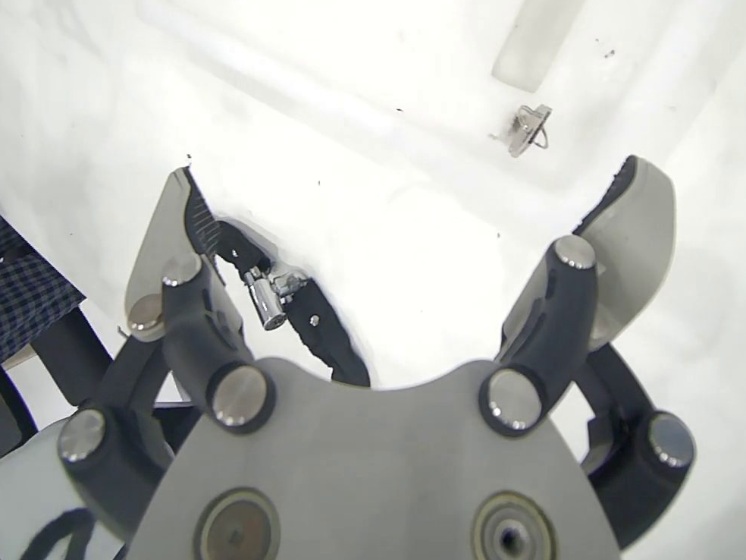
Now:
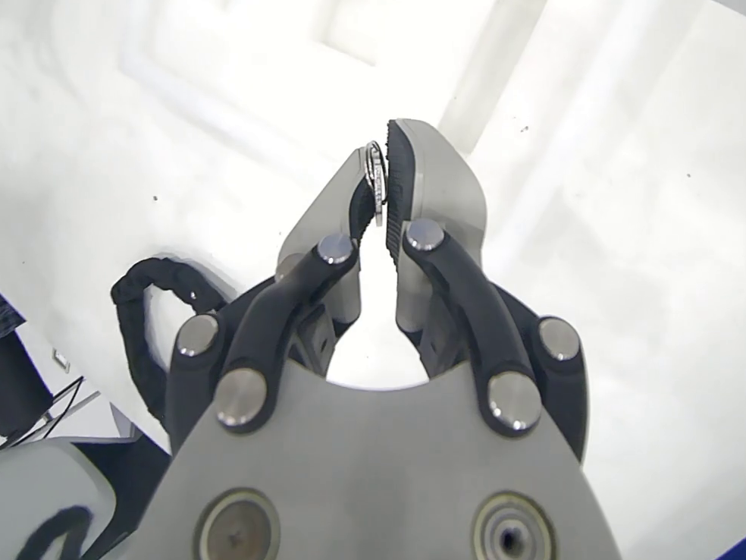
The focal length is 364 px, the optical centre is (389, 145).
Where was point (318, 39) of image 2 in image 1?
out of view
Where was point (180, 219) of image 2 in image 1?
[216, 181]
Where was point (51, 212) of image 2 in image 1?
[89, 179]
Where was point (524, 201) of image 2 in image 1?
[608, 143]
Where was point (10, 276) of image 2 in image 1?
[57, 245]
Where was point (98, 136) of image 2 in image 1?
[127, 99]
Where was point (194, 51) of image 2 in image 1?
out of view
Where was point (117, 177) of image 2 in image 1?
[149, 140]
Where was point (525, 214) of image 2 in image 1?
[609, 158]
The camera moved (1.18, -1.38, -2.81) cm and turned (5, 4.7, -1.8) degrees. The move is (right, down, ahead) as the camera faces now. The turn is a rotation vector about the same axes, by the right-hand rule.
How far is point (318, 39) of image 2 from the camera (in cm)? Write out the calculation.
Match in image 1: out of view, so can't triangulate
Depth by eye ≈ 21.9 cm
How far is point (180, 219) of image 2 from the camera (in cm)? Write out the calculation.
Match in image 1: (216, 181)
Lens distortion: small
With the camera's turn undone = (216, 181) rotated by (-5, -4.7, 1.8) degrees = (174, 210)
Disparity in y = 210 - 219 = -9 px, too small to triangulate
Depth by eye ≈ 31.9 cm
